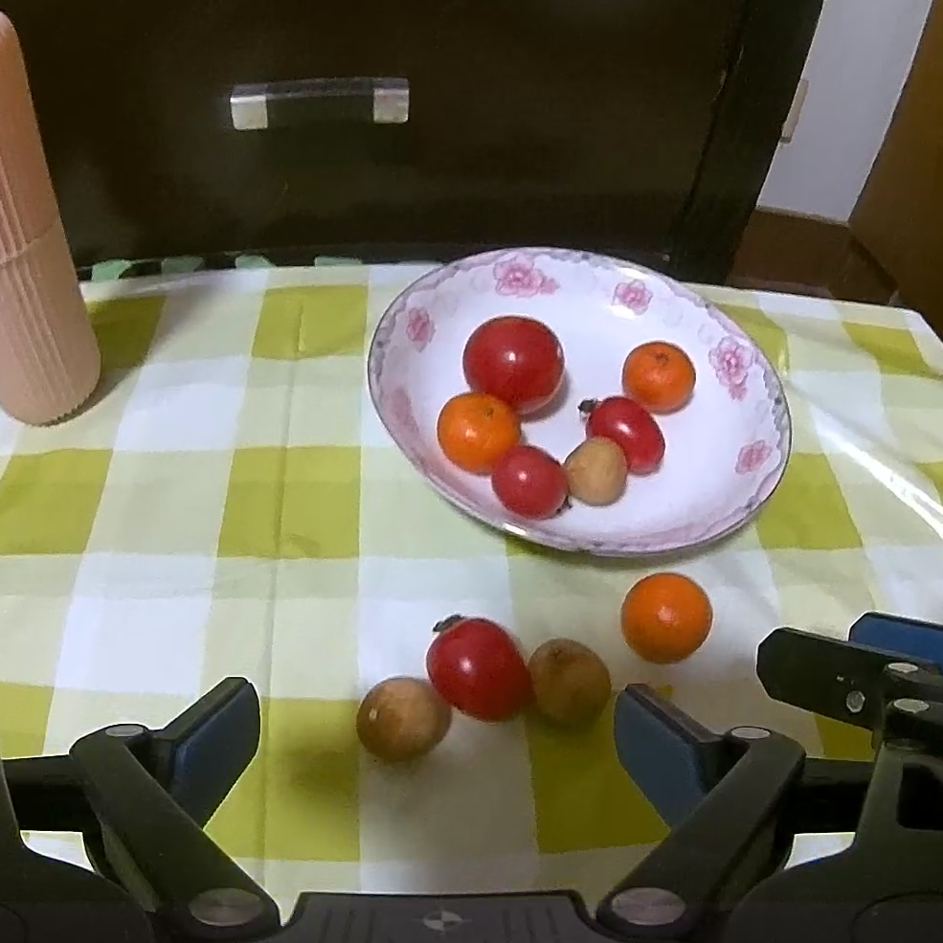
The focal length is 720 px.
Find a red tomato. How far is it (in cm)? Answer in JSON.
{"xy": [515, 360], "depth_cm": 28.5}
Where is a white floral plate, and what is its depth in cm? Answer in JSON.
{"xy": [728, 442], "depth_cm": 30.1}
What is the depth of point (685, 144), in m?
0.37
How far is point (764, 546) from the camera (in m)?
0.29
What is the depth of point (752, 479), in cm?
27.3
